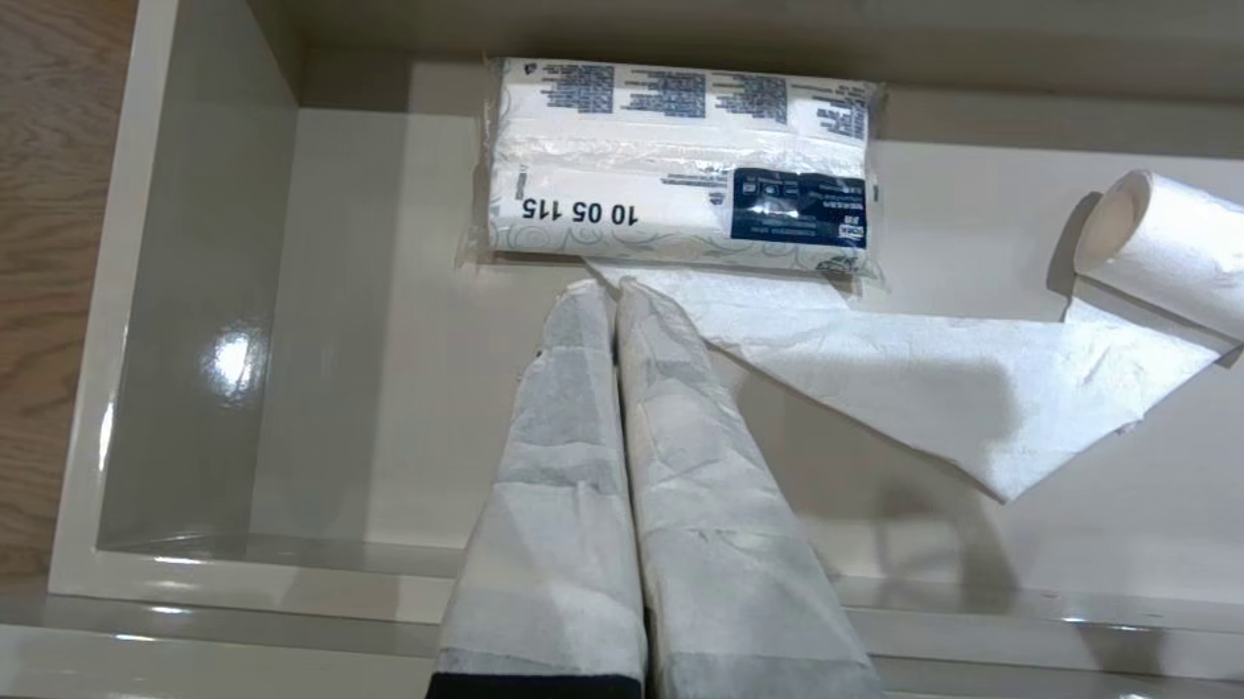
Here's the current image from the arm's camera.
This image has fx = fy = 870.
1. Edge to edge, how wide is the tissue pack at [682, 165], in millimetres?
about 103 mm
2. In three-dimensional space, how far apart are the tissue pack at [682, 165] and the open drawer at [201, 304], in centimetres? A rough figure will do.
about 24 cm
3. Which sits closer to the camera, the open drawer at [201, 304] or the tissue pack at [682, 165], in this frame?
the open drawer
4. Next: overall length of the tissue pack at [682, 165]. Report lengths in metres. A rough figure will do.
about 0.20 m
